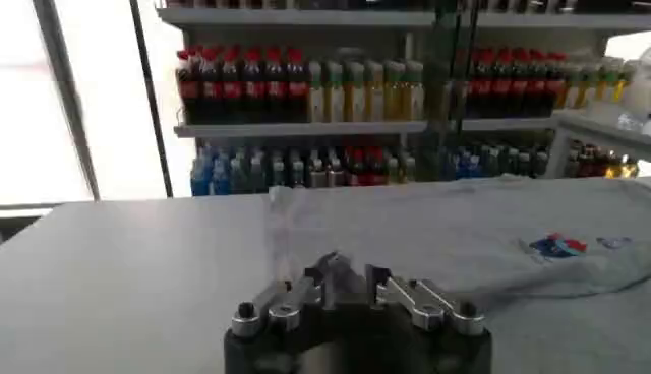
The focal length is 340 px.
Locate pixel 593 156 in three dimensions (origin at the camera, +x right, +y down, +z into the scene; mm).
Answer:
(1094, -144, 1363)

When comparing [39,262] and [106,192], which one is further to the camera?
[106,192]

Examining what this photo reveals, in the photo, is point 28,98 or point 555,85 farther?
point 28,98

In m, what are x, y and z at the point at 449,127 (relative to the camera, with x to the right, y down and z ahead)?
(0.415, -0.216, 1.134)

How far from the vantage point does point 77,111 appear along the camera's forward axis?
1652mm

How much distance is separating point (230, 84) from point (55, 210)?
0.788m

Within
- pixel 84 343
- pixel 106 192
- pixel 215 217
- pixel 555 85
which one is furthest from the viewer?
pixel 106 192

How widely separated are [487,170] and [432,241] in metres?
1.108

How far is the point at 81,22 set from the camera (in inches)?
60.65

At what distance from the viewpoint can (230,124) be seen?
1.156m

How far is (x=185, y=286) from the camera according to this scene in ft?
0.948

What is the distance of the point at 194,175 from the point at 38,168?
4.019 feet

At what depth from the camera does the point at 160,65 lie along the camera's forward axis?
1.626 m

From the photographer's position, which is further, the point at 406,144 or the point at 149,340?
the point at 406,144

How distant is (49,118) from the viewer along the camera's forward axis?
5.552 feet

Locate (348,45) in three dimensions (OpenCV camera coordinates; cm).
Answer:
(9.4, -62.7, 143.8)

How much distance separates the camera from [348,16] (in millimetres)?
1069

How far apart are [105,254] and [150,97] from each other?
0.812m

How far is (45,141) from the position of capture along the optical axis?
173.6 cm

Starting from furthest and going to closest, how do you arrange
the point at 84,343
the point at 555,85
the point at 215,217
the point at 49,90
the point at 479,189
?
1. the point at 49,90
2. the point at 555,85
3. the point at 479,189
4. the point at 215,217
5. the point at 84,343

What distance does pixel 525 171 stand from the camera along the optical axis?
135.0cm

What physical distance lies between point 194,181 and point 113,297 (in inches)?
38.61

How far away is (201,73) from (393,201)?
0.911 m
